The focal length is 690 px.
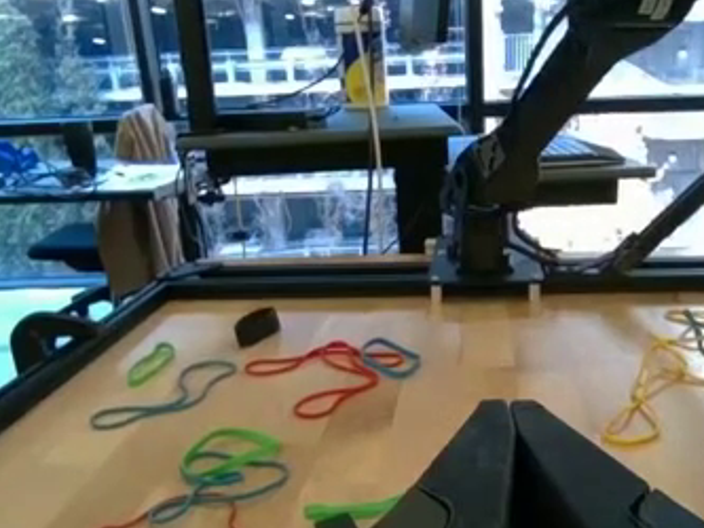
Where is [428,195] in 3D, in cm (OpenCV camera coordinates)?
(13.7, -12.0, 121.4)

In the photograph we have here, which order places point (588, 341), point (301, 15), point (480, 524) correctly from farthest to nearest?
point (301, 15)
point (588, 341)
point (480, 524)

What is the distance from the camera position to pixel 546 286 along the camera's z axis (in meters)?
0.732

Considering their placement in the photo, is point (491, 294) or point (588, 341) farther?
point (491, 294)

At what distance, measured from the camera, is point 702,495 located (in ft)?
1.203

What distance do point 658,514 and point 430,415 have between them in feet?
1.433

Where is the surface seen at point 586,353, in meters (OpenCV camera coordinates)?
(0.205, 0.078, 0.573)

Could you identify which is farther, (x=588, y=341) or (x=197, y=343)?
(x=197, y=343)

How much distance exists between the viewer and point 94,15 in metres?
2.897

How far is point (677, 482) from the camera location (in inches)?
14.97

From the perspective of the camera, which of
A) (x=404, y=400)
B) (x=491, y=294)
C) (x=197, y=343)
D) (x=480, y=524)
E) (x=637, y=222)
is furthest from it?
(x=637, y=222)

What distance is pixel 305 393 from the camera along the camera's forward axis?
0.544 meters

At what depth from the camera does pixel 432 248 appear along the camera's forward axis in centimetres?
84.2

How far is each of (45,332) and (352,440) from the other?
0.345 metres

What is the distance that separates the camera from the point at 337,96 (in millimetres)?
1436

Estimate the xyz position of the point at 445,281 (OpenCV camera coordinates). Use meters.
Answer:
(0.102, 0.020, 0.737)

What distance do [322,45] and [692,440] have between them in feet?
8.397

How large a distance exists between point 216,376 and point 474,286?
11.47 inches

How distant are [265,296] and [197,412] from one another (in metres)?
0.275

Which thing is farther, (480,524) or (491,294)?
(491,294)

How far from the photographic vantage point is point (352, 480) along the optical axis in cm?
41.8

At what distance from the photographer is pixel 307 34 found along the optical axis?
277.3cm

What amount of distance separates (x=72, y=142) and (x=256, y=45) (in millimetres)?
855
